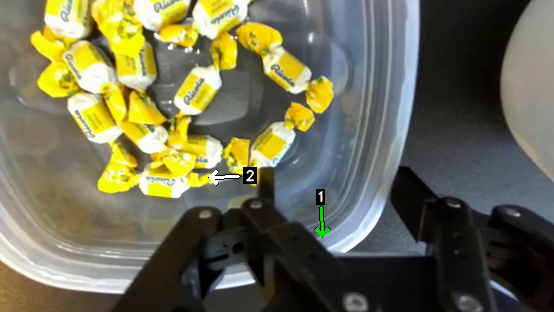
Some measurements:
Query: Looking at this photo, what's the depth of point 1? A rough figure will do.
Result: 6 in
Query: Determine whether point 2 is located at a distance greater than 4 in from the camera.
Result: Yes
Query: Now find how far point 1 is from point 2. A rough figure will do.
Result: 3 in
